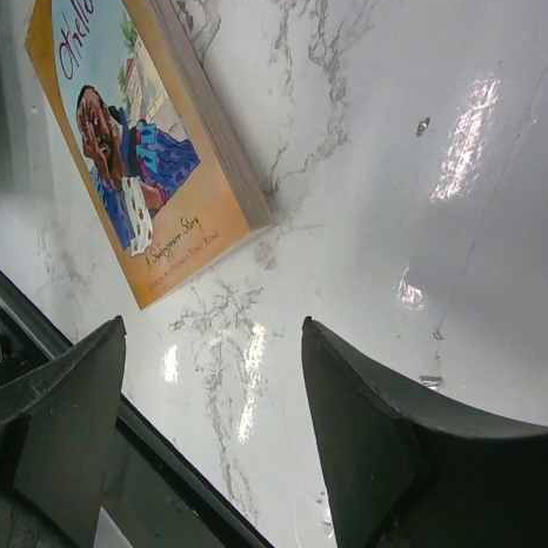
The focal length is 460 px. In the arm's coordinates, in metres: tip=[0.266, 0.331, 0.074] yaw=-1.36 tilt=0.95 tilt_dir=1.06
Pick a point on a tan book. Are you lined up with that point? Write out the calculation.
Tan book: at (165, 168)
Where the gripper would land if lowered straight down: (320, 286)
Gap right in the image ≈ -0.082 m
Gap up in the image ≈ 0.043 m
Image right, in the arm's axes = (cos(yaw), sin(yaw)) = (cos(-1.36), sin(-1.36)) = (0.209, -0.978)
Image up, in the arm's axes = (-sin(yaw), cos(yaw)) = (0.978, 0.209)
Move = gap right · image right + gap up · image up = -0.082 · (0.209, -0.978) + 0.043 · (0.978, 0.209) = (0.025, 0.089) m
Target = tip + move = (0.266, 0.331) + (0.025, 0.089) = (0.291, 0.420) m
Distance to move = √(0.025² + 0.089²) = 0.092 m
Lined up (within 0.02 m)? 0.092 ≥ 0.02, so no
